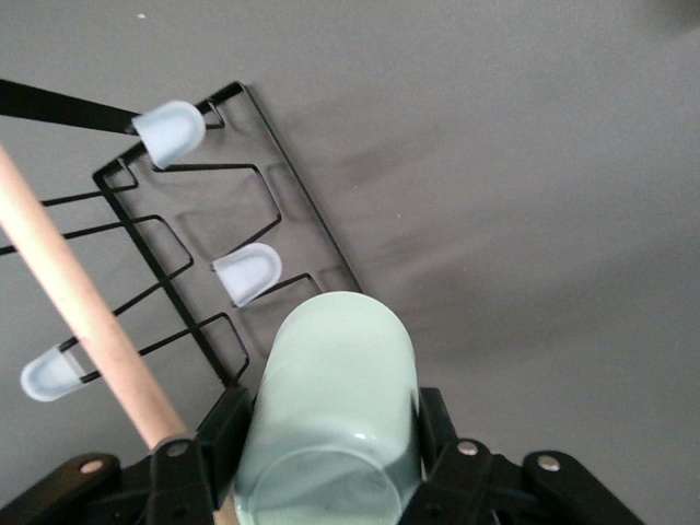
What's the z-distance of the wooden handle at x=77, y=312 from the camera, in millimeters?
About 152 millimeters
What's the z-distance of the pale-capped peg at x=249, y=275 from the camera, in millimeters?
About 173 millimeters
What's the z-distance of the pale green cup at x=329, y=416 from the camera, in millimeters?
About 125 millimeters
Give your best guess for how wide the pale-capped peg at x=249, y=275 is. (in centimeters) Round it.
About 3 centimeters
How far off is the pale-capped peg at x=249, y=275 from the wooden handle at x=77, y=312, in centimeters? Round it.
About 6 centimeters
